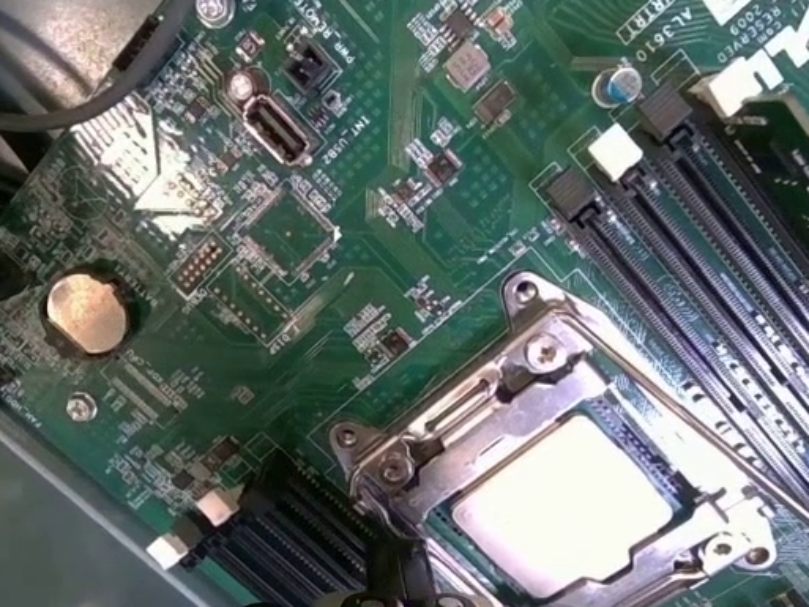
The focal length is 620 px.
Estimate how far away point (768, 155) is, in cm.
11.0
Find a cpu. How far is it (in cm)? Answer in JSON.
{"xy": [573, 500], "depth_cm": 15.1}
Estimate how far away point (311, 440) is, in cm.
16.2
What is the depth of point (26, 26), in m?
0.144
